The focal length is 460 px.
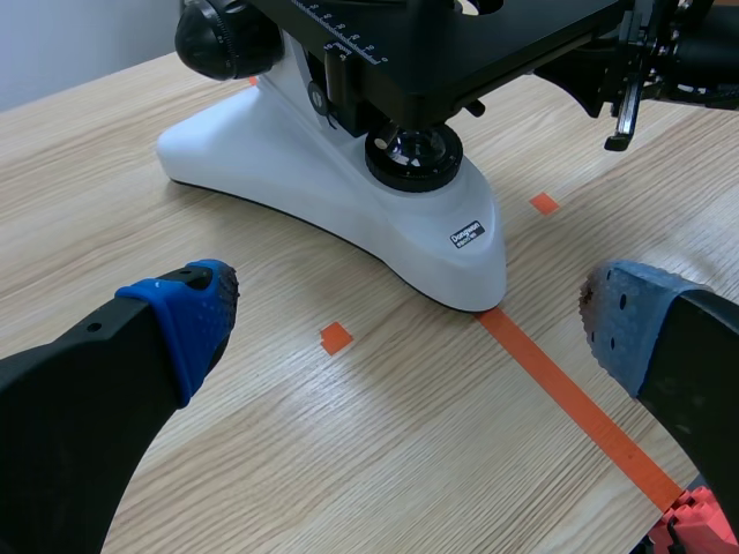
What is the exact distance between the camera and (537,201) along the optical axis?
0.39 m

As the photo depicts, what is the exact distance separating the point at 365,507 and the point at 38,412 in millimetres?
231

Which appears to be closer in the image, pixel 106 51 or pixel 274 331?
pixel 274 331

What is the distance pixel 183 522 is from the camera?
0.25 meters

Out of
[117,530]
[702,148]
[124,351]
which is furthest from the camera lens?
[702,148]

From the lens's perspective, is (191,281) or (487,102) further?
(487,102)

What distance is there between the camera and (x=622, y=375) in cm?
10.0

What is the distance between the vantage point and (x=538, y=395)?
0.30 meters

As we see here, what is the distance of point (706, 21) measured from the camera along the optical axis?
0.819 feet

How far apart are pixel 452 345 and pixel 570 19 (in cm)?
20.1

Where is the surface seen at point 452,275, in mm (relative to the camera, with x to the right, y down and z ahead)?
(51, -6, 293)

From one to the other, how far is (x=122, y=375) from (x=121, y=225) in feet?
1.09

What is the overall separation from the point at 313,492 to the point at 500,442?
118 millimetres

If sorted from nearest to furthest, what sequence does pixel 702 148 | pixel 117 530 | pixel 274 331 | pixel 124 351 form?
pixel 124 351 → pixel 117 530 → pixel 274 331 → pixel 702 148

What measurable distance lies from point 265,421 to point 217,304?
20.1 cm

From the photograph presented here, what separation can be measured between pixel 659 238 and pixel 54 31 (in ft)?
4.45

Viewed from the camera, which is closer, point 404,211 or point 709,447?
point 709,447

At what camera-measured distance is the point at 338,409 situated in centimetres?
29.0

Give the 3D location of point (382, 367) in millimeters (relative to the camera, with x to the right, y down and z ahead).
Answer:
(6, 55, 305)

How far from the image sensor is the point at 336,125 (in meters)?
0.30

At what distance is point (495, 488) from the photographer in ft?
0.88

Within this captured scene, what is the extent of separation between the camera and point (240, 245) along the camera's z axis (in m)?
0.36

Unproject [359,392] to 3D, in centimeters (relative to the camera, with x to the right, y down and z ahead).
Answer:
(-0.9, 7.0, 29.6)
